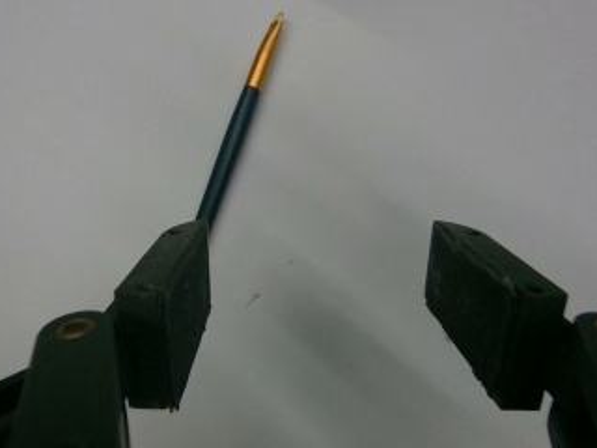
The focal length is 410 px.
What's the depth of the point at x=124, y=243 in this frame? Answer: 0.152 meters
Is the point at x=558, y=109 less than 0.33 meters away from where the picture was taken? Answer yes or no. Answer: yes
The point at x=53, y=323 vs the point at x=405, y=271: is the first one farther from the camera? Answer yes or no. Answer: no
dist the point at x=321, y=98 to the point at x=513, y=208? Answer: 0.089 meters
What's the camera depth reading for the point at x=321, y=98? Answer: 0.173 meters
